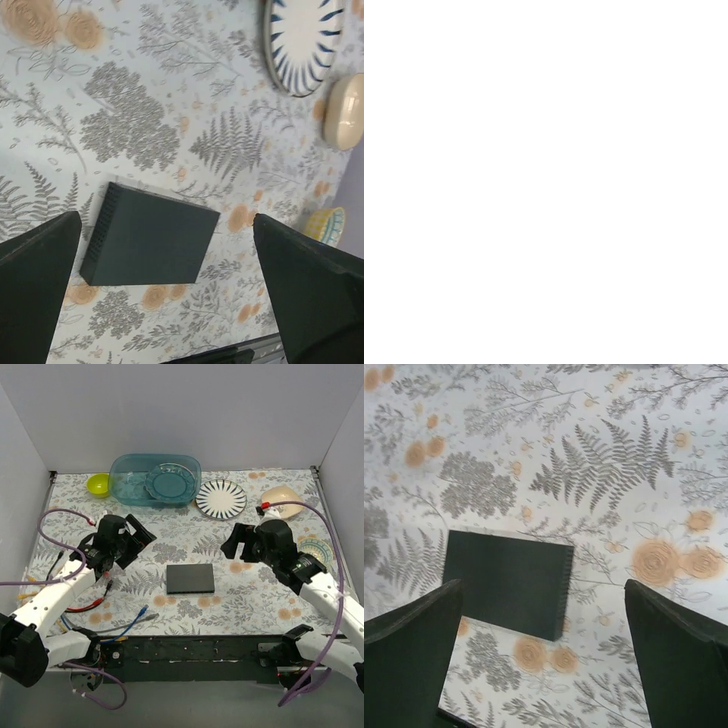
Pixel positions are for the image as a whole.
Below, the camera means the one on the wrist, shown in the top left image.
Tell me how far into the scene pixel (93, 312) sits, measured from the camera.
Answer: 32.0 centimetres
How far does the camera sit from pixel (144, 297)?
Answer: 36.9 centimetres
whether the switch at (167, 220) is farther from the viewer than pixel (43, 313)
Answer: yep
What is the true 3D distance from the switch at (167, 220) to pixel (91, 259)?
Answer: 8.9 centimetres
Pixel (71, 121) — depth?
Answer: 25.1 centimetres
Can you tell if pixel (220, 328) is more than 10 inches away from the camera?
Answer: yep
